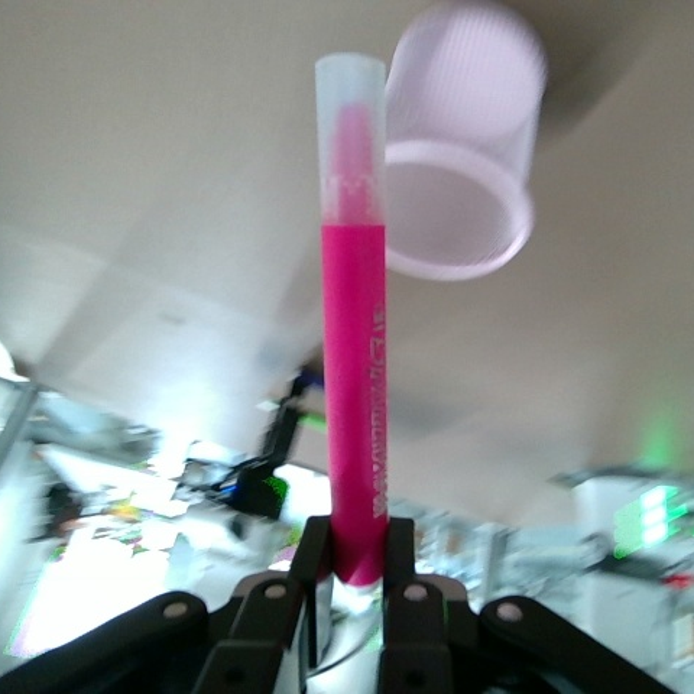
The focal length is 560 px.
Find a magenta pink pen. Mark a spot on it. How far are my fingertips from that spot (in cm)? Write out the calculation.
Where the fingertips would meet: pixel (363, 553), depth ≈ 16.4 cm
Magenta pink pen: pixel (357, 333), depth ≈ 13.1 cm
Ahead = object depth - fingertip depth = 13.1 - 16.4 = -3.3 cm
Right of the fingertips ≈ 0.1 cm
Down from the fingertips ≈ -6.3 cm
Straight-line distance = √(ahead² + right² + down²) = √((-3.3)² + 0.1² + (-6.3)²) = 7.1 cm
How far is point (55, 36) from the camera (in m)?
0.330
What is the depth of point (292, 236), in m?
0.463
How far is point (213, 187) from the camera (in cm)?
42.8
